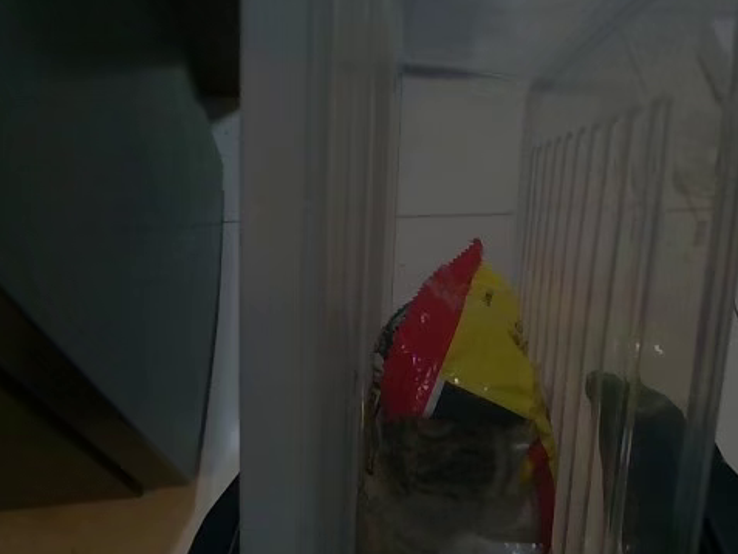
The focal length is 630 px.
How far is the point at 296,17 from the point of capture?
6.1cm

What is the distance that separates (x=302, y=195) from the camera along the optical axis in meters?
0.065

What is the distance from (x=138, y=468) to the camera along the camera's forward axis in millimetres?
784

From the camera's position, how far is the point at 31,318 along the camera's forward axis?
1.431 ft

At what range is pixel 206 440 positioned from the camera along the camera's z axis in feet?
2.997

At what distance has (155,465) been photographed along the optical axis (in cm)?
77.7

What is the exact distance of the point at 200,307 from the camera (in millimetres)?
936

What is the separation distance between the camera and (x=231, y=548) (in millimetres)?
75

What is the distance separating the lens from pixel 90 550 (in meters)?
0.867
